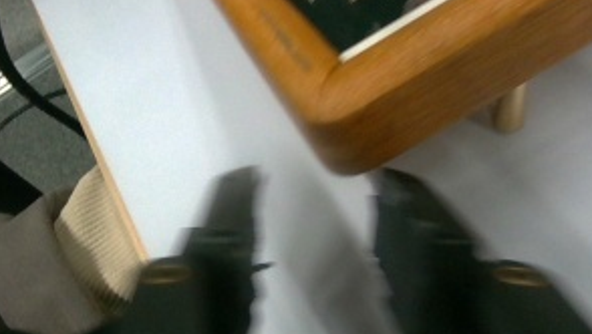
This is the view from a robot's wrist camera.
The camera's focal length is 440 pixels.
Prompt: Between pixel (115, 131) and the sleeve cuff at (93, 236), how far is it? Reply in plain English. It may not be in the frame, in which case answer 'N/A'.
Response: The direct distance between the sleeve cuff at (93, 236) and pixel (115, 131) works out to 7.5 centimetres.

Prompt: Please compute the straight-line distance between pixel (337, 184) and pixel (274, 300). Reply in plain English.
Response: The real-world distance between pixel (337, 184) and pixel (274, 300) is approximately 4.0 centimetres.

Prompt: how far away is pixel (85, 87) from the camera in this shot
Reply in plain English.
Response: The scene depth at pixel (85, 87) is 17.9 centimetres.

